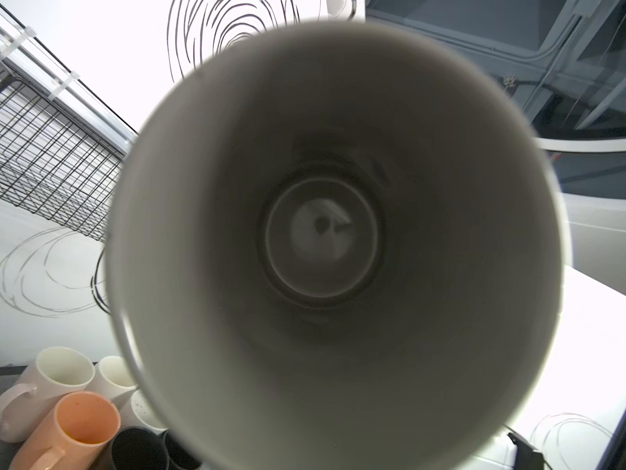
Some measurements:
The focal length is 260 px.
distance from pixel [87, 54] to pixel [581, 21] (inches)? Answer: approx. 92.6 inches
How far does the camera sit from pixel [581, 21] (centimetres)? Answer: approx. 154.9 centimetres
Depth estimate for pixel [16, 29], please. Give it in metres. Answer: approx. 0.269 metres
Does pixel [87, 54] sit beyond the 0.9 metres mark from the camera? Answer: no
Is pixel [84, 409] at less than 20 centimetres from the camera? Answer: no
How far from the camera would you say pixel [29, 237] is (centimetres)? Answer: approx. 40.4 centimetres
